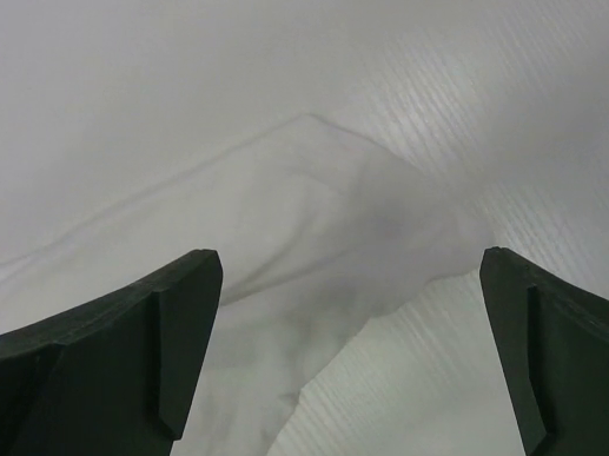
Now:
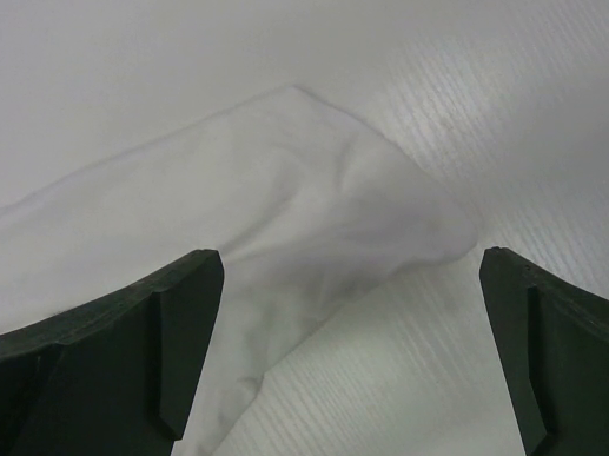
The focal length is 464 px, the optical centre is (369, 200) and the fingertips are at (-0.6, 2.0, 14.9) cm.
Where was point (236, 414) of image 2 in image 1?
[276, 428]
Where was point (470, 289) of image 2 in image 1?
[475, 290]
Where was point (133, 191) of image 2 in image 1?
[161, 225]
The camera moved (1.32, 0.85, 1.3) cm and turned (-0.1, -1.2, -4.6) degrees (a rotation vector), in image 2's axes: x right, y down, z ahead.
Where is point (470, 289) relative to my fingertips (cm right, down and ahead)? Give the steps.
In image 1: (475, 290)
Lens distortion: small
Without the rotation = (475, 290) rotated by (0.1, 1.2, 4.6) degrees = (478, 298)
Shift in y = 298 - 289 = 9 px, too small to triangulate
Depth by eye ≈ 21.4 cm
Right of the camera = (x - centre x) · depth / focal length = (470 - 369) · 21.4 / 464 = 4.7 cm
Down from the camera = (y - centre y) · depth / focal length = (289 - 200) · 21.4 / 464 = 4.1 cm
Offset = (right, down, depth) - fingertips = (4.7, 4.1, 21.4) - (-0.6, 2.0, 14.9) = (5.3, 2.1, 6.5) cm
Between the fingers? no
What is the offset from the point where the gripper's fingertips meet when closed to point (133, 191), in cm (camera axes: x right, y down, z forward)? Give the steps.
In image 1: (161, 225)
Lens distortion: small
Without the rotation = (161, 225) rotated by (0.1, 1.2, 4.6) degrees = (171, 208)
Shift in x = 171 - 133 = 38 px
Pixels from centre = 171 - 369 = -198 px
Depth = (focal length · move right - pixels from centre · move ahead) / shift = (464 · 1.32 - (-198) · 1.3) / 38 = (612.48 - (-257.4)) / 38 = 869.88 / 38 = 22.9 cm
Right of the camera ≈ -11.8 cm
Down from the camera ≈ -0.4 cm
Offset = (right, down, depth) - fingertips = (-11.8, -0.4, 22.9) - (-0.6, 2.0, 14.9) = (-11.2, -2.4, 8.0) cm
Between the fingers? no
